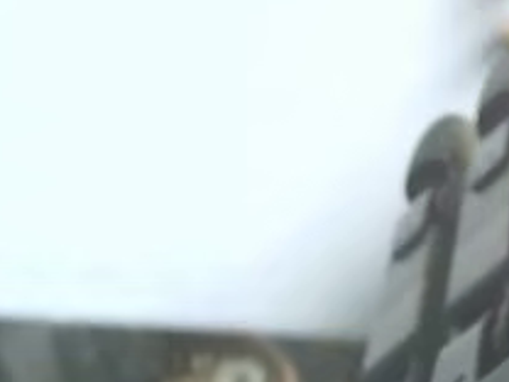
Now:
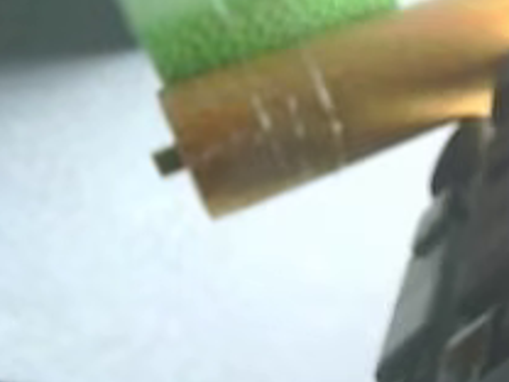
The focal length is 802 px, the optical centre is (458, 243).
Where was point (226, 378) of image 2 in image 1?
[42, 241]
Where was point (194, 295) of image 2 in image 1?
out of view
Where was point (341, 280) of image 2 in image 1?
[139, 108]
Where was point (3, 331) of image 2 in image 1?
out of view
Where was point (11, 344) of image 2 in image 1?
out of view
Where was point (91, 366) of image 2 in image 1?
out of view
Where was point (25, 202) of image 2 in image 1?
out of view
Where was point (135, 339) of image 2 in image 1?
out of view
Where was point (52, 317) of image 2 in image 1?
out of view
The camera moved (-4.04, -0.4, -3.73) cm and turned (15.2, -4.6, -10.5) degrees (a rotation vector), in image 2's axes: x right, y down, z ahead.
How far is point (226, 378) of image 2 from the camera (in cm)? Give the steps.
Same point in image 1: (42, 241)
Lens distortion: small
Without the rotation = (42, 241) rotated by (-15.2, 4.6, 10.5) degrees = (100, 383)
Shift in x = 100 - 226 = -126 px
Pixels from centre = 100 - 458 = -358 px
Depth = (focal length * move right - pixels from centre * move ahead) / shift = (802 * (-4.04) - (-358) * (-3.73)) / (-126) = (-3240.08 - 1335.34) / (-126) = -4575.42 / (-126) = 36.3 cm
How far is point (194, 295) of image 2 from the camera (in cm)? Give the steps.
Same point in image 1: out of view, so can't triangulate
Depth ~ 32.1 cm
